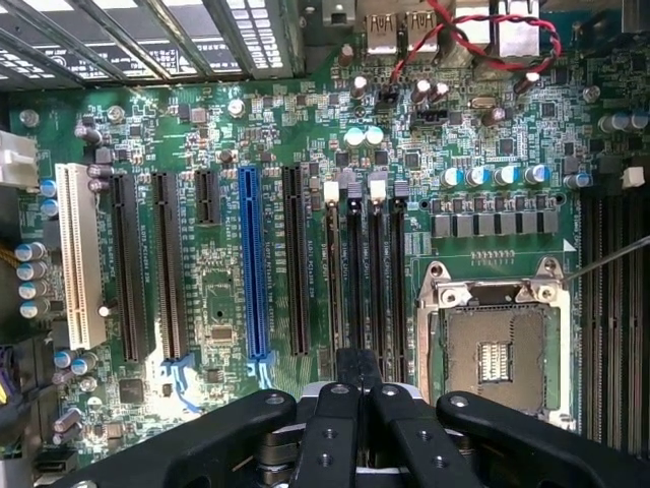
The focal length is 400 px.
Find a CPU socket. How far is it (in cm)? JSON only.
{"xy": [492, 352], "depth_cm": 19.8}
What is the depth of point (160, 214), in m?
0.19
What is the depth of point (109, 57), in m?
0.19
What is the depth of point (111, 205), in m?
0.19
